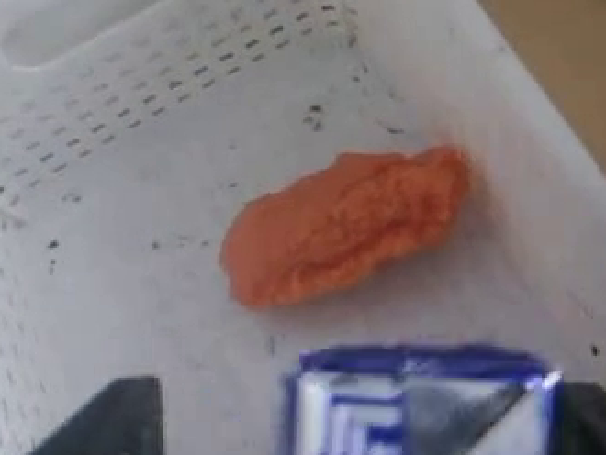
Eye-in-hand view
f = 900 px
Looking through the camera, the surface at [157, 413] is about 0.115 m away.
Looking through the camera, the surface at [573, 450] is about 0.106 m away.
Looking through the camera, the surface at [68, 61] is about 0.249 m away.
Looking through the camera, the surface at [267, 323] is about 0.259 m away.
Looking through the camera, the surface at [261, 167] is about 0.275 m away.
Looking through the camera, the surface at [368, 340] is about 0.251 m away.
